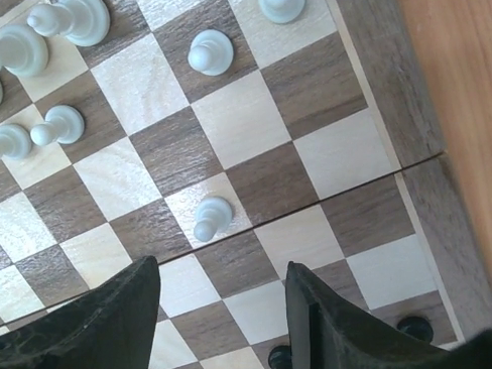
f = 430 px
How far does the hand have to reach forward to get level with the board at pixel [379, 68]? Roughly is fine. 6 cm.
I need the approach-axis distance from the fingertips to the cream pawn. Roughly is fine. 4 cm.
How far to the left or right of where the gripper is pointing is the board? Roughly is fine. Right 6 cm.
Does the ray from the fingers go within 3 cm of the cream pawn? Yes.
